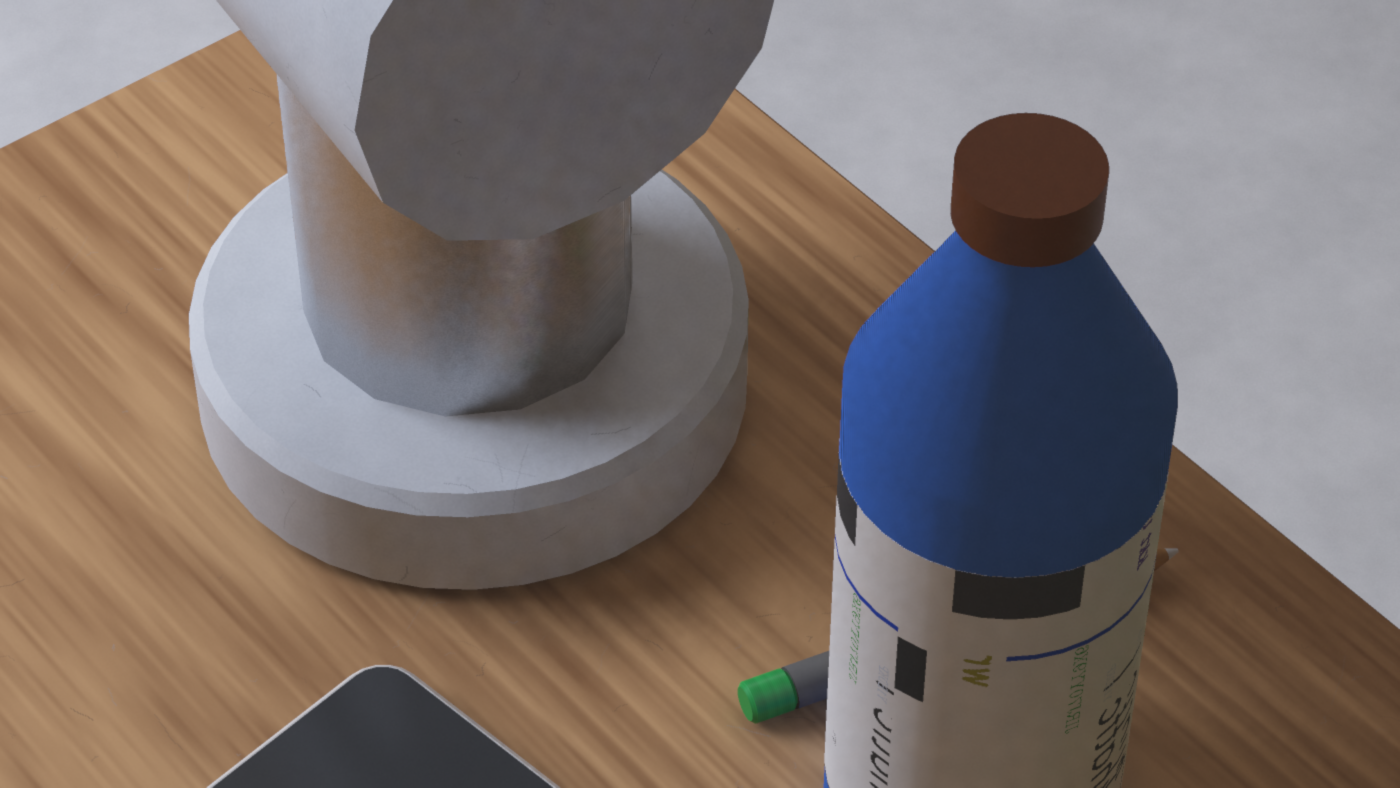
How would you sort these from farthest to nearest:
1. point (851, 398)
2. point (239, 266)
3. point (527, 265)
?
point (239, 266)
point (527, 265)
point (851, 398)

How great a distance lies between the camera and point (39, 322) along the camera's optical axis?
92.8 centimetres

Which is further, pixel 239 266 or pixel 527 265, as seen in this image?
pixel 239 266

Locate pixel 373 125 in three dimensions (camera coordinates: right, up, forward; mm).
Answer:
(-69, 57, 740)

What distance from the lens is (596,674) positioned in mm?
846

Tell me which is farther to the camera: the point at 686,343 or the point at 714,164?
the point at 714,164

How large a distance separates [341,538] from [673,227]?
0.12 metres

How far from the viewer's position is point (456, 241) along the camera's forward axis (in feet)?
2.67

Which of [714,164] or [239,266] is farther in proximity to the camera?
[714,164]

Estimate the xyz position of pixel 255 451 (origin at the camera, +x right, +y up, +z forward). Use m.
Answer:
(-0.109, -0.014, 0.854)

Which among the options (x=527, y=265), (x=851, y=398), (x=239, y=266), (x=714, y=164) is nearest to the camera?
(x=851, y=398)

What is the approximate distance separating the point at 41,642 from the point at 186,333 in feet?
0.36

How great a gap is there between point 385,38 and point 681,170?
0.824 feet

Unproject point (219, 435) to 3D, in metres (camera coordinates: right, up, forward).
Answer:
(-0.120, -0.010, 0.870)

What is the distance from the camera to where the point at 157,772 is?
0.82 m

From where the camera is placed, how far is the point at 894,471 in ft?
2.30

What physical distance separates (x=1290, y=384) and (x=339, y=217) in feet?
3.35

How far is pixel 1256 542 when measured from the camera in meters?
0.88

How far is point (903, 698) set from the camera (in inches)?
29.40

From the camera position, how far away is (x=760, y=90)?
1.92 metres

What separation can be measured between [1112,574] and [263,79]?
1.213 feet

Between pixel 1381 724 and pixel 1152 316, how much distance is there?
973mm

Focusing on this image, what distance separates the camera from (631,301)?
0.88m
